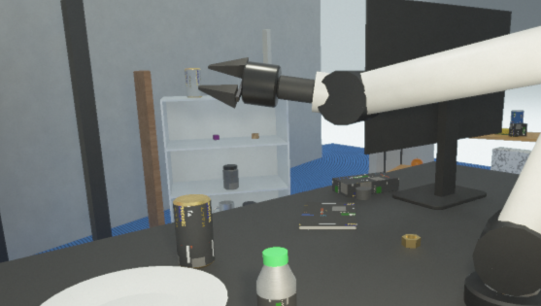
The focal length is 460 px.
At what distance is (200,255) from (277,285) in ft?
0.999

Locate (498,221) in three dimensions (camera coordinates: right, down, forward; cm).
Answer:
(31.3, 9.3, 60.1)

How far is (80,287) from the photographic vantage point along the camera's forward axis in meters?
0.713

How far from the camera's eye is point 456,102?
114.1 centimetres

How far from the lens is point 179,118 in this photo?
2176 millimetres

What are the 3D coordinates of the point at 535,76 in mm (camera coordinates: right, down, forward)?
(338, -98, 565)

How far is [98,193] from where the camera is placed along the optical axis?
2.757 metres

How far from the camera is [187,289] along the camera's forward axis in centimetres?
71.1

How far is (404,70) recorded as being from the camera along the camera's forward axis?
70.8cm

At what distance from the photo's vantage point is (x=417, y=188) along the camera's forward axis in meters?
1.255

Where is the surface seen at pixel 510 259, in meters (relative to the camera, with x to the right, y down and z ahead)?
(0.312, 0.138, 0.565)

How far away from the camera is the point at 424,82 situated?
26.64 inches

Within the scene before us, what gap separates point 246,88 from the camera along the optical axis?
82.0 cm
